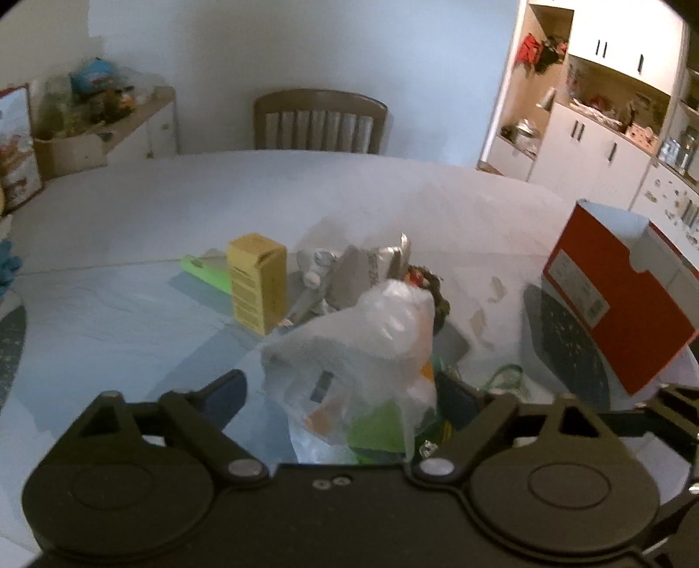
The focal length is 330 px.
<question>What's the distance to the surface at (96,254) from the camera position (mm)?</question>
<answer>About 294 mm.</answer>
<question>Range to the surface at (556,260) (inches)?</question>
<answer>About 13.5 in.</answer>
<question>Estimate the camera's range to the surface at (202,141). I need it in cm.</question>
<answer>About 104.6 cm.</answer>
